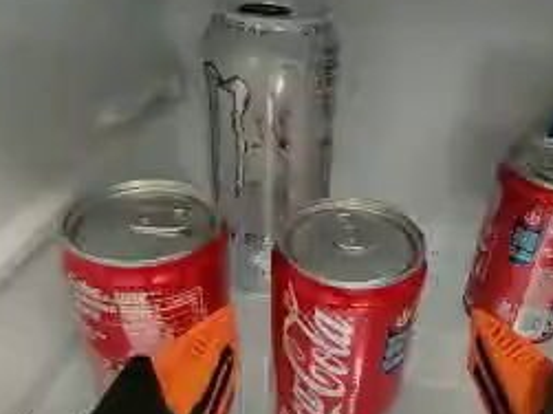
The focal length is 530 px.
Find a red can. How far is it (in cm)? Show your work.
Position in the image: (338, 388)
Opposite edges: (272, 333), (410, 333)
Size in pixels = 410 - 272 = 138 px
Real size ~ 5.1 cm
Depth = focal length * real size / size in pixels = 530 * 5.1 / 138 = 19.6 cm
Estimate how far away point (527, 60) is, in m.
0.31
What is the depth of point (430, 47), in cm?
31.4
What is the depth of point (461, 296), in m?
0.33
